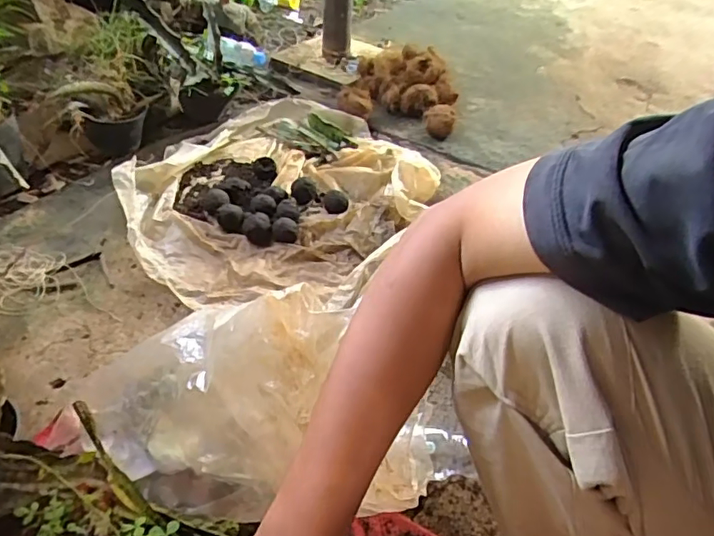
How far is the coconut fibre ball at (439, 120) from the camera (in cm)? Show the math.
Opposite edges: (439, 104), (439, 140)
Actual span: about 9.1 cm
Span in the image = 140 - 104 = 36 px
Focal length: about 550 px
Distance = focal length * actual span / span in the image = 550 * 9.1 / 36 = 139.0 cm
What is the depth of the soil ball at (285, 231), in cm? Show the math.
Opposite edges: (271, 230), (299, 230)
Actual span: about 5.2 cm
Span in the image = 299 - 271 = 28 px
Distance = focal length * actual span / span in the image = 550 * 5.2 / 28 = 102.1 cm
